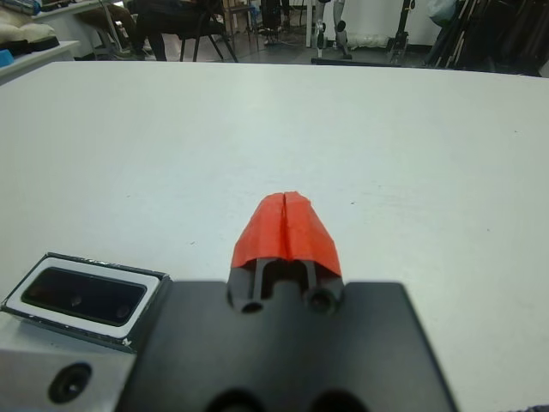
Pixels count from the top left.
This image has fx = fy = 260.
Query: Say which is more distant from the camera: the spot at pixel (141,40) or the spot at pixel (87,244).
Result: the spot at pixel (141,40)
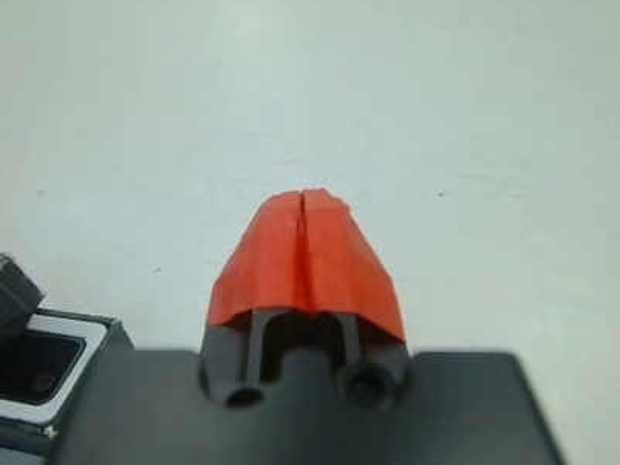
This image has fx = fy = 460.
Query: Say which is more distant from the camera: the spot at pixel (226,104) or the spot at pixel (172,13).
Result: the spot at pixel (172,13)
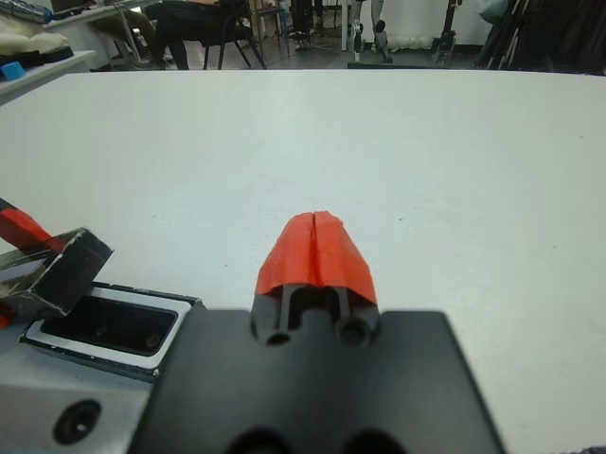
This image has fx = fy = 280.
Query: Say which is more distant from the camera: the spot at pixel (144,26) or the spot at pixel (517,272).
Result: the spot at pixel (144,26)
